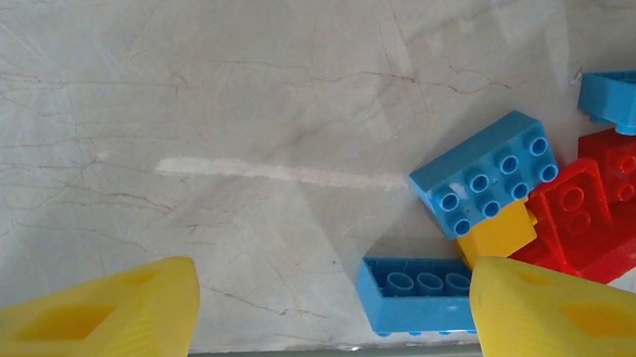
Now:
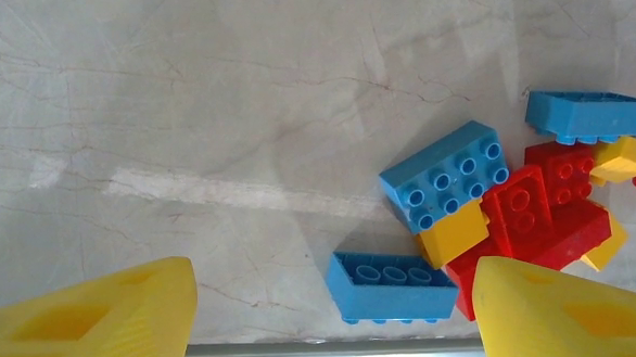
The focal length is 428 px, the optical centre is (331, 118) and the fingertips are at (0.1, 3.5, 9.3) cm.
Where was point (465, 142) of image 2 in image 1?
[504, 138]
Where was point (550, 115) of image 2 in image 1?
[608, 101]
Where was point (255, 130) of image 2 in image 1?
[269, 135]
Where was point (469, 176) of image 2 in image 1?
[511, 175]
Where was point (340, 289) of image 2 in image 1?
[370, 299]
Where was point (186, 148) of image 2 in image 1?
[197, 157]
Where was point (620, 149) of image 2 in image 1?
out of view
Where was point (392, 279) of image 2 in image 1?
[427, 288]
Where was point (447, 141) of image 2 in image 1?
[485, 136]
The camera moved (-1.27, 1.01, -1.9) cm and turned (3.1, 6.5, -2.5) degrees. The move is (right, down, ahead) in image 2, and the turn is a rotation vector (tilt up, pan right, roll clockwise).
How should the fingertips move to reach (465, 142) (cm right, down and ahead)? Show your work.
In image 1: (504, 138)
Lens distortion: small
Without the rotation = (504, 138) rotated by (-3.1, -6.5, 2.5) degrees = (449, 166)
Parallax in y = 166 - 142 = 24 px
Pixels from centre = 166 - 118 = 48 px
Depth = (focal length * move down - pixels from centre * move ahead) / parallax = (428 * 1.01 - 48 * (-1.9)) / 24 = (432.28 - (-91.2)) / 24 = 523.48 / 24 = 21.8 cm
Right of the camera = (x - centre x) * depth / focal length = (465 - 331) * 21.8 / 428 = 6.8 cm
Down from the camera = (y - centre y) * depth / focal length = (142 - 118) * 21.8 / 428 = 1.2 cm
From the fingertips = (right, down, depth) - fingertips = (6.8, 1.2, 21.8) - (0.1, 3.5, 9.3) = (6.7, -2.3, 12.5) cm
Would the fingertips close on that exact spot? no
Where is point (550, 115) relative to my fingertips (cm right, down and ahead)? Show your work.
In image 1: (608, 101)
Lens distortion: small
Without the rotation = (608, 101) rotated by (-3.1, -6.5, 2.5) degrees = (544, 135)
Parallax in y = 135 - 115 = 20 px
Pixels from centre = 135 - 118 = 17 px
Depth = (focal length * move down - pixels from centre * move ahead) / parallax = (428 * 1.01 - 17 * (-1.9)) / 20 = (432.28 - (-32.3)) / 20 = 464.58 / 20 = 23.2 cm
Right of the camera = (x - centre x) * depth / focal length = (550 - 331) * 23.2 / 428 = 11.9 cm
Down from the camera = (y - centre y) * depth / focal length = (115 - 118) * 23.2 / 428 = -0.2 cm
From the fingertips = (right, down, depth) - fingertips = (11.9, -0.2, 23.2) - (0.1, 3.5, 9.3) = (11.8, -3.7, 13.9) cm
Would the fingertips close on that exact spot? no
